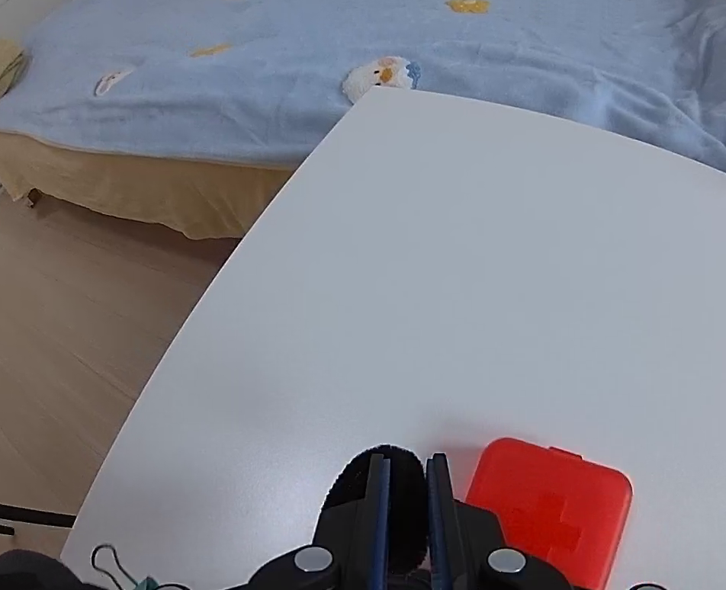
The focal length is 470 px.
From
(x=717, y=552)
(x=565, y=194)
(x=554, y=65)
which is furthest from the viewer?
(x=554, y=65)

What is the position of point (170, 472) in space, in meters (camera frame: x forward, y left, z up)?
(0.205, 0.096, -0.084)

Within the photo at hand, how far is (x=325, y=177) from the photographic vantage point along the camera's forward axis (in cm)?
29.5

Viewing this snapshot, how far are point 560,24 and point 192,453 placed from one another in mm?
649

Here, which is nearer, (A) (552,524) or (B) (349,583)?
(B) (349,583)

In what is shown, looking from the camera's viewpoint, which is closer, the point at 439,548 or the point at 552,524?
the point at 439,548

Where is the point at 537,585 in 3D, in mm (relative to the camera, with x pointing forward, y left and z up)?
(64, -29, -48)

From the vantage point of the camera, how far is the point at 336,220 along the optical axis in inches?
10.67

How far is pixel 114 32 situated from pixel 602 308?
1.169 metres

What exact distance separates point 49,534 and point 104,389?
32.8 centimetres

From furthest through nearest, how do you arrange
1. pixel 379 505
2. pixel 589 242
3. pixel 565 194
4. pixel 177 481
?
pixel 565 194, pixel 589 242, pixel 177 481, pixel 379 505

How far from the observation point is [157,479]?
204 millimetres

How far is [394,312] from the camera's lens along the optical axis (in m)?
0.228

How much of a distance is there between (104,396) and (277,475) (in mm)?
819

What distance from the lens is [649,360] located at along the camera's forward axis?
0.186 m

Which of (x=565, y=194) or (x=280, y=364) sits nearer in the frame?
(x=280, y=364)

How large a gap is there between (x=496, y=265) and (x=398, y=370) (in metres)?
0.074

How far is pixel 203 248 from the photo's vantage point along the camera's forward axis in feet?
3.241

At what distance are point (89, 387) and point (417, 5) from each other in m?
0.935

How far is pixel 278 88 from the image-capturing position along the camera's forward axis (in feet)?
1.617

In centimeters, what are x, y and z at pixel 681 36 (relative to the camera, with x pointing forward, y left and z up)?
(46.8, -42.4, 38.2)

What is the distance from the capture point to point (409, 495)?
4.30 inches

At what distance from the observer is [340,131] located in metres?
0.321
